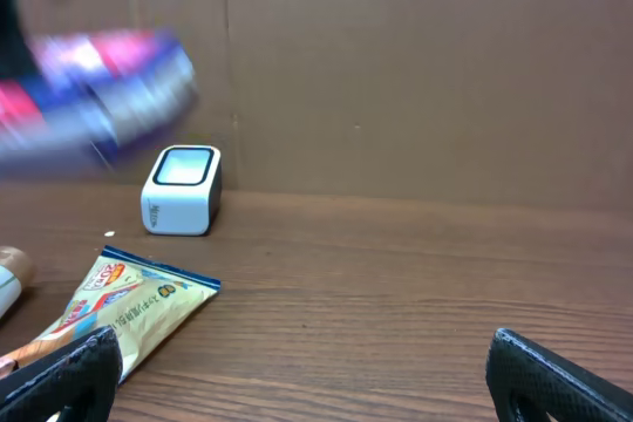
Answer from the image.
Forward gap along the tool axis between gripper tips and the white scanner, in cm? Round it. Estimated 39 cm.
Check whether the packet sits less than 10 cm away from the jaw tips. No.
What's the horizontal offset of the white scanner from the tool tip in this view, in cm? Round it. Maybe 16 cm left.
